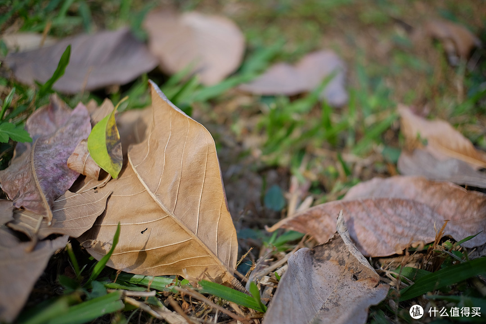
The estimated depth of the large dry leaf at (x=169, y=204) from the camera is 176 millimeters.
The estimated depth of the green grass blade at (x=230, y=294) from the camera is 172 millimeters.
The estimated depth of the yellow green leaf at (x=106, y=145) from the camera is 179 millimeters.
The estimated depth of the point at (x=447, y=275) from the camera is 175 millimeters.
The estimated depth of the point at (x=441, y=211) from the camera is 215 millimeters.
